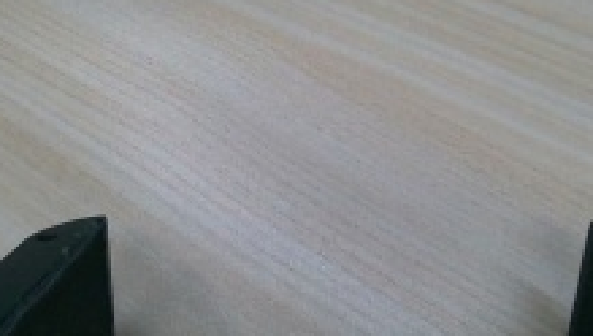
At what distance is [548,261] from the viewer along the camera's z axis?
11.2 cm

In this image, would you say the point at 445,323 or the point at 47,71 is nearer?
the point at 445,323

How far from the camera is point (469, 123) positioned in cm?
12.8

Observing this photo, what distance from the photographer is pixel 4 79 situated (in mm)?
134

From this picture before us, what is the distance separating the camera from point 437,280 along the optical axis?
0.109 metres

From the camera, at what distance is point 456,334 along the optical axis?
104 millimetres

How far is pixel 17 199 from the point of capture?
0.386ft

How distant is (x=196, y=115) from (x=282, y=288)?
44 millimetres

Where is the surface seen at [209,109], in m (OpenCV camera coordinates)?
(-0.019, -0.013, 0.130)

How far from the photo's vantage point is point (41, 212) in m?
0.116

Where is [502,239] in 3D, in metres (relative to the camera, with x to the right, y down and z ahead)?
(0.040, 0.014, 0.114)

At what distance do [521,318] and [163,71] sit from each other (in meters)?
0.091

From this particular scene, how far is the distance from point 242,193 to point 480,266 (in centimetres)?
4.8

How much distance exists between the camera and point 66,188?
119mm

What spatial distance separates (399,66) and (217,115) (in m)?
0.043

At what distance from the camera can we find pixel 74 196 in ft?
0.387

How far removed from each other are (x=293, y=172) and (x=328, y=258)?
20 millimetres

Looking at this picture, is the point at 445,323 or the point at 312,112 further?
the point at 312,112

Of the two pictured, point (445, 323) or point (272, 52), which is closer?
point (445, 323)

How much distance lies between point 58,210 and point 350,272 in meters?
0.059

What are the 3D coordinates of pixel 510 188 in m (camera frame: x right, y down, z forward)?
(0.043, 0.004, 0.120)
